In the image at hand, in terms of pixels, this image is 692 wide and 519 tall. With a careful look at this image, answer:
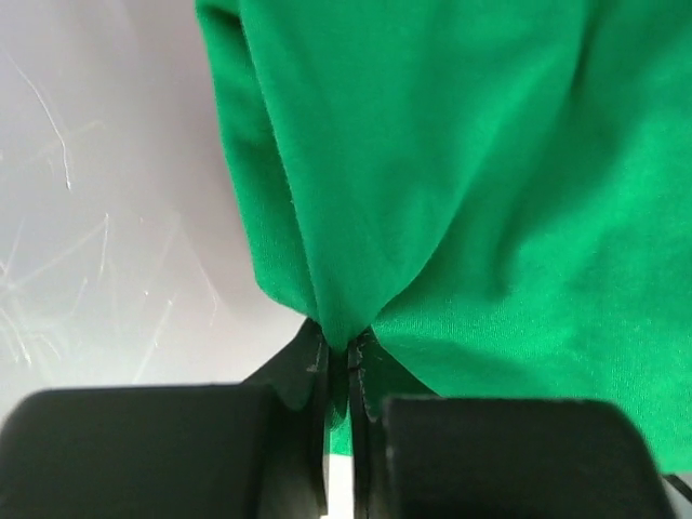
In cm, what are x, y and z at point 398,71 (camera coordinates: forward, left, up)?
(14.6, -1.8, 6.7)

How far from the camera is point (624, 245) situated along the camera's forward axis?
188 mm

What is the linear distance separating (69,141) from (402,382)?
0.492ft

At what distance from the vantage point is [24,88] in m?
0.139

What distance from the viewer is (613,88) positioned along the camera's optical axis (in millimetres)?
165

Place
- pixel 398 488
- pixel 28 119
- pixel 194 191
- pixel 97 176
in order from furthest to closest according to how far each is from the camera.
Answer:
pixel 194 191 → pixel 97 176 → pixel 28 119 → pixel 398 488

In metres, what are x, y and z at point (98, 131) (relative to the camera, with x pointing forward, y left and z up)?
(0.162, 0.097, 0.051)

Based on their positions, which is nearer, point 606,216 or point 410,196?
point 410,196

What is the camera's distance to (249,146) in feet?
0.475

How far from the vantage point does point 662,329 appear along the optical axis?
205 millimetres

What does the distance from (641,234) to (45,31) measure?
0.249m

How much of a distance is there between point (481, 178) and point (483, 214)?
0.049 feet

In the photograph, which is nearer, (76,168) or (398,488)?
(398,488)

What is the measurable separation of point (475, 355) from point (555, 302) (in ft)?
0.145

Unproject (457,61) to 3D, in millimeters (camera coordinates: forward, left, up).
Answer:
(152, -40, 74)

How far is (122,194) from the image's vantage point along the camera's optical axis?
17.3 centimetres

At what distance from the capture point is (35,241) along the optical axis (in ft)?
0.475

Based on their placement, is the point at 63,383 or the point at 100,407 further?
the point at 63,383

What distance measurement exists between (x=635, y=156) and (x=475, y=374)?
0.382 feet

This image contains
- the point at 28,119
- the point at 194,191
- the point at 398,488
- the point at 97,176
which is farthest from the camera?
the point at 194,191

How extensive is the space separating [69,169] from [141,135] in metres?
0.032

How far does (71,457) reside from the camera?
31 millimetres

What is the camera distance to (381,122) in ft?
0.489
